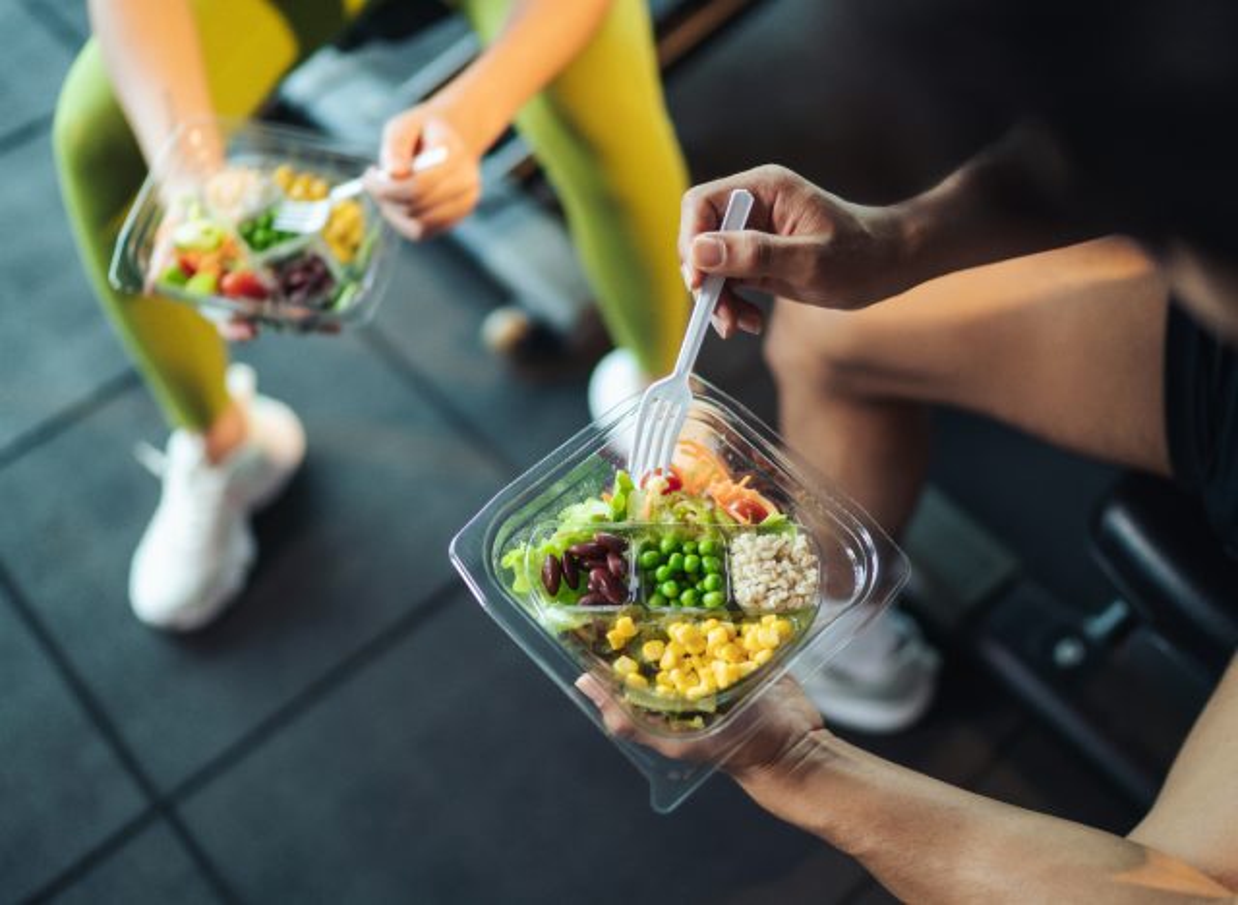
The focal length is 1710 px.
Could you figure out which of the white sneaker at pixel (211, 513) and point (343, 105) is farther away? Point (343, 105).
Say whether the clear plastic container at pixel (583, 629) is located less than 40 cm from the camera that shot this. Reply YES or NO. NO.
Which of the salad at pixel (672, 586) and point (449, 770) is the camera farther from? Point (449, 770).
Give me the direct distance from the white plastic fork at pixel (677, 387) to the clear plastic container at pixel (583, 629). 13.6 cm.
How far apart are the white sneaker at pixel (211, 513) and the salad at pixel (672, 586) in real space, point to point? 59.2 cm.
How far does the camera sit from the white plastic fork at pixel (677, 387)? 89.3 cm.
